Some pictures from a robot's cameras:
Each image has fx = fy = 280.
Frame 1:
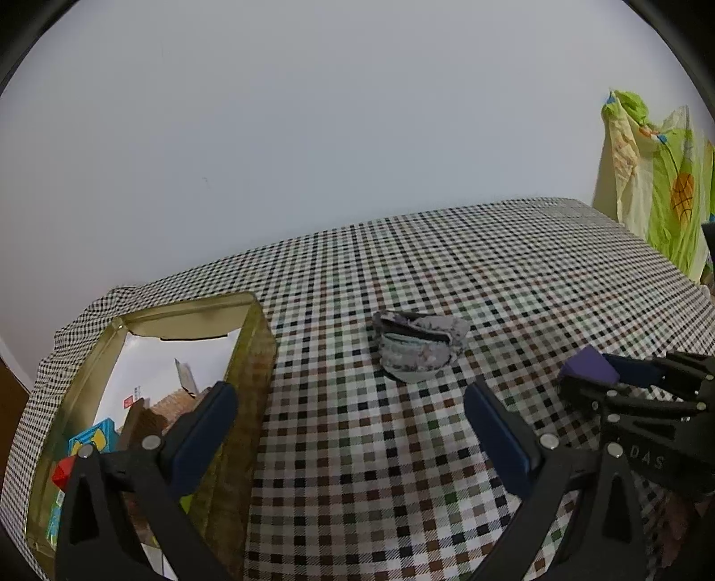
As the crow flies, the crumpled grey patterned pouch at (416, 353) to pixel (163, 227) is 0.403 m.
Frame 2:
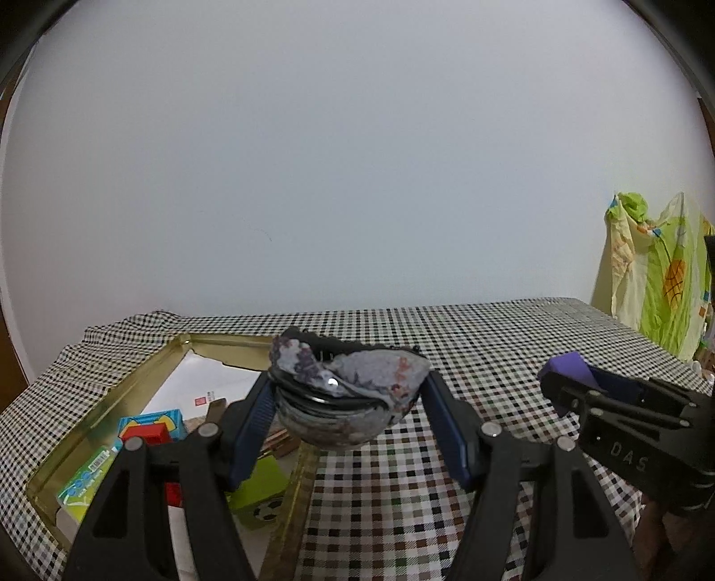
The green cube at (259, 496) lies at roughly 0.115 m from the camera.
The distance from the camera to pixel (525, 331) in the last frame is 0.359 m.
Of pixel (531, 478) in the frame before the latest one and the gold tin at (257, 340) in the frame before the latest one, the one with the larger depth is the gold tin at (257, 340) in the frame before the latest one.
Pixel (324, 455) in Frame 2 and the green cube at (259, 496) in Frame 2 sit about 0.074 m from each other.
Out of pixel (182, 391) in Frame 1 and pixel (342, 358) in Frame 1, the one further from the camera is pixel (342, 358) in Frame 1.
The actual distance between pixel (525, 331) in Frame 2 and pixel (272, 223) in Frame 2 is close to 0.435 m.
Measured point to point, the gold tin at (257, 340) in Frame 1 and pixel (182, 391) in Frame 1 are 0.061 m apart.
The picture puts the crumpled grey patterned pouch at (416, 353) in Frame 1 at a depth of 0.154 m.
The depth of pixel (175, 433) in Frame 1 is 0.065 m.
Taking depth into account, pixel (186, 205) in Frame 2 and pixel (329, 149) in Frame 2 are 0.261 m apart.
